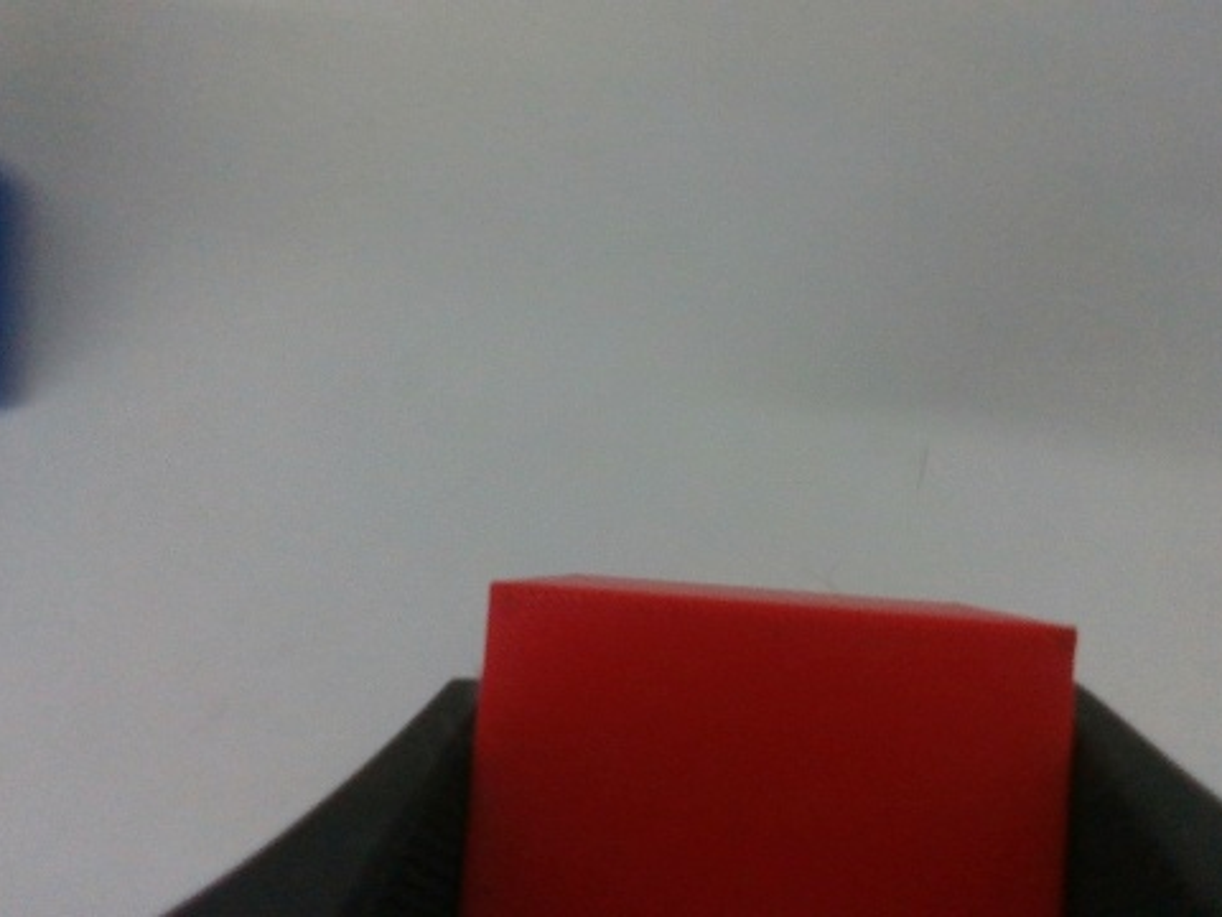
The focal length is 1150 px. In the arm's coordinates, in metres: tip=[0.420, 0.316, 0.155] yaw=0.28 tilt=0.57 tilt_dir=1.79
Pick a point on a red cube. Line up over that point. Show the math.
Red cube: pixel (770, 739)
Spot straight below the gripper: (752, 763)
Offset right in the image ≈ 0.000 m
Offset up in the image ≈ 0.003 m
Image right, in the arm's axes = (cos(yaw), sin(yaw)) = (cos(0.28), sin(0.28)) = (0.961, 0.276)
Image up, in the arm's axes = (-sin(yaw), cos(yaw)) = (-0.276, 0.961)
Move = offset right · image right + offset up · image up = 0.000 · (0.961, 0.276) + 0.003 · (-0.276, 0.961) = (-0.001, 0.003) m
Target = tip + move = (0.420, 0.316) + (-0.001, 0.003) = (0.419, 0.319) m
Length of the move = √((-0.001)² + 0.003²) = 0.003 m
Lined up before the move (within 0.02 m)? 0.003 < 0.02, so yes
